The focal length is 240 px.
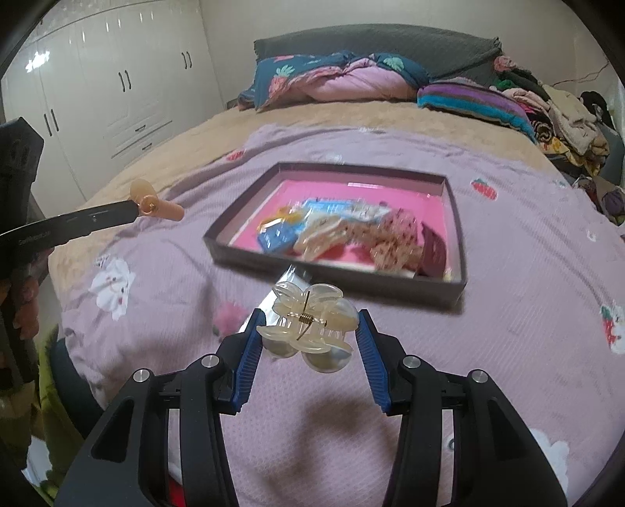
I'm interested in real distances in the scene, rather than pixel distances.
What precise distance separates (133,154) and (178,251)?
6.952 ft

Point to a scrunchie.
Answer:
[395, 238]

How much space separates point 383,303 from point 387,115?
2.697ft

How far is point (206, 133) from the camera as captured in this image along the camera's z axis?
1.001 meters

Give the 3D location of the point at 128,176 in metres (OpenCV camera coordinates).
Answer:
(-0.818, -0.362, 0.803)

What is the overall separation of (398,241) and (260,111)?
1.307 m

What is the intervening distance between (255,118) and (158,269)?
104.3 cm

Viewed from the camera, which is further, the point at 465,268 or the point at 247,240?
the point at 247,240

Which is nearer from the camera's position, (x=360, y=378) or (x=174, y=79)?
(x=360, y=378)

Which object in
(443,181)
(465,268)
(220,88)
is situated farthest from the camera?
(220,88)

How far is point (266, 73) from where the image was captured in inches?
41.53

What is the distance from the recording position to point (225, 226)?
320 mm

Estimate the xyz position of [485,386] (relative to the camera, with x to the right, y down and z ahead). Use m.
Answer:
(0.059, 0.044, 0.055)

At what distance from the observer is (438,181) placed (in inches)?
13.17

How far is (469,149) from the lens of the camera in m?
0.479

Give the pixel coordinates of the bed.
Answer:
[527,242]

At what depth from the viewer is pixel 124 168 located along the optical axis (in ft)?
5.092

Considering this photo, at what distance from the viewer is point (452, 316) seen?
7.92 inches

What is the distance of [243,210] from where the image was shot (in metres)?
0.352
